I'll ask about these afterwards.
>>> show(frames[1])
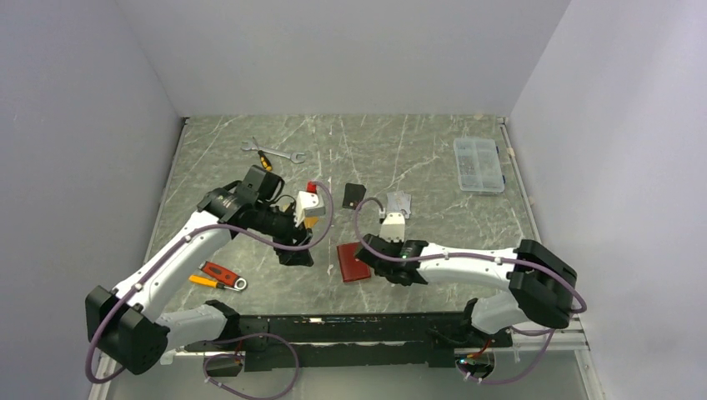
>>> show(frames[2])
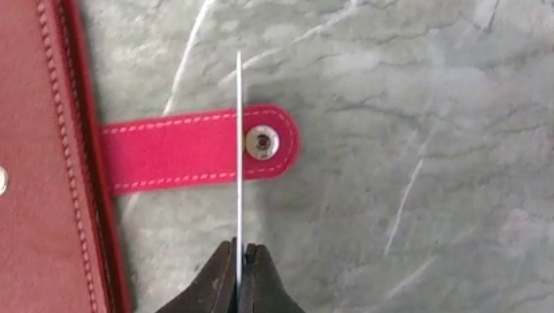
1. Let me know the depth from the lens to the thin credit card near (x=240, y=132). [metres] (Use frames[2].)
0.170 m
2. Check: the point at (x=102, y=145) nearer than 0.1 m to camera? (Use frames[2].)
no
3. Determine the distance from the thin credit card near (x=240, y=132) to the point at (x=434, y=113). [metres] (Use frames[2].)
0.057 m
